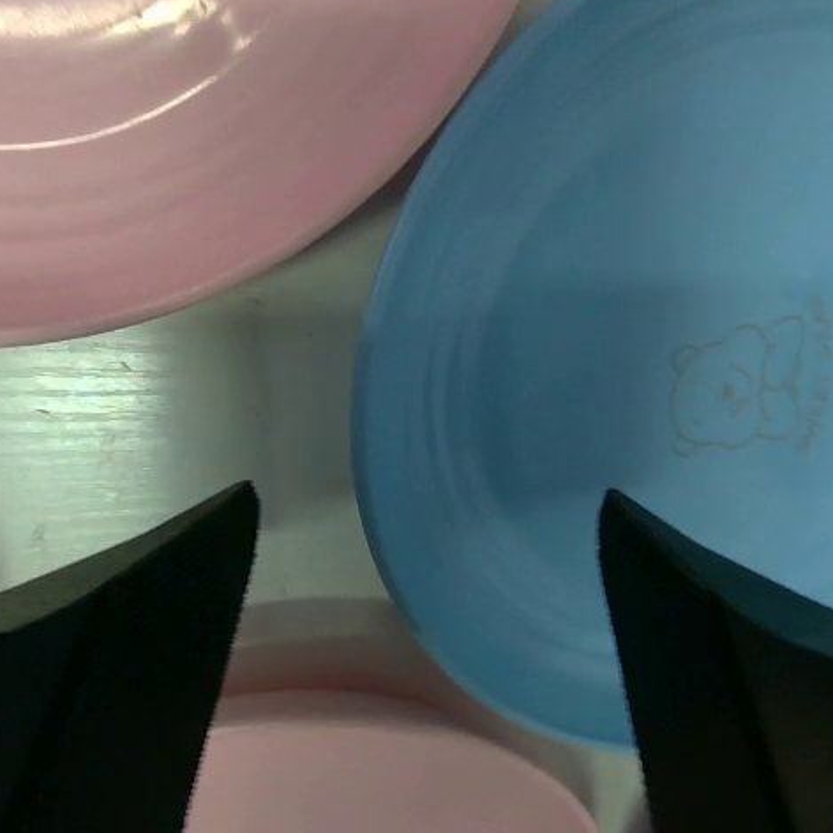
Q: Measured horizontally, which side edge of the photo is a shorter distance from the pink plate at x=110, y=149: right or left? Return JSON.
A: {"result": "left"}
Q: If the robot turns its camera a little to the left, does the pink plate at x=110, y=149 move toward the middle of the view? Return JSON.
A: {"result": "yes"}
